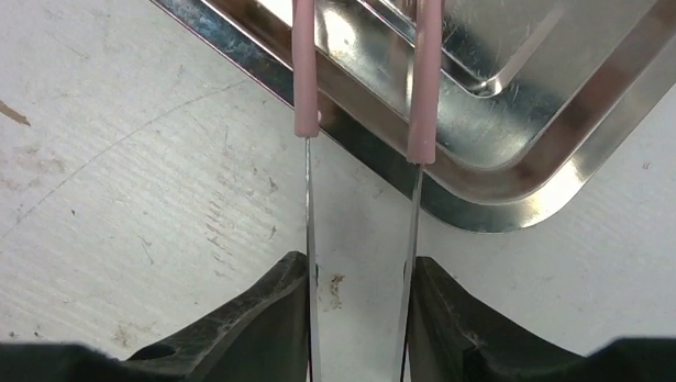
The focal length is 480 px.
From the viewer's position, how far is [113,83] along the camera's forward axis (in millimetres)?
164

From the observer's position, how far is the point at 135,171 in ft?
0.562

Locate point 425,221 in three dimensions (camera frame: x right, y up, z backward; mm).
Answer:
(33, -11, -174)

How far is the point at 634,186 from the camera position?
170mm

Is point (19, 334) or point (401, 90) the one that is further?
point (19, 334)

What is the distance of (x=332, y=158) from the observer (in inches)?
6.66

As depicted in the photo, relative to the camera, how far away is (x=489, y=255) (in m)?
0.177

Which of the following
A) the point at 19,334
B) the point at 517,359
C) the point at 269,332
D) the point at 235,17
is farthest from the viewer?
the point at 19,334

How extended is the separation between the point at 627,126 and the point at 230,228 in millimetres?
144

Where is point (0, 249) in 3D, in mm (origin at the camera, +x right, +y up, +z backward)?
(-122, -21, -179)

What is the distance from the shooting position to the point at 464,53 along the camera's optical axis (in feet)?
0.524

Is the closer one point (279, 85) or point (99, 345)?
point (279, 85)

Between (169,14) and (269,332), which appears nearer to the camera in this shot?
(269,332)

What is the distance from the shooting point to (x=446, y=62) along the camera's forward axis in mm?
161

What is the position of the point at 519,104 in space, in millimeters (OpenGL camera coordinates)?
(63, 30, -163)

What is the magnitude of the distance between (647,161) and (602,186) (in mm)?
18

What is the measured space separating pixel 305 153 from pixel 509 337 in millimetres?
106

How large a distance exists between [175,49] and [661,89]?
163 millimetres

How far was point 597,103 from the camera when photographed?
0.159 metres

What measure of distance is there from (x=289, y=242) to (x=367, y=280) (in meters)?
0.033

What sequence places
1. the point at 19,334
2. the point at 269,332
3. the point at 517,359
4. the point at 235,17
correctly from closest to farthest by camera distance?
the point at 517,359 → the point at 269,332 → the point at 235,17 → the point at 19,334

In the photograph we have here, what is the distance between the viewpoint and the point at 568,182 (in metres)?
0.163

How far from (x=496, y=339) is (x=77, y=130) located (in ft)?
0.505
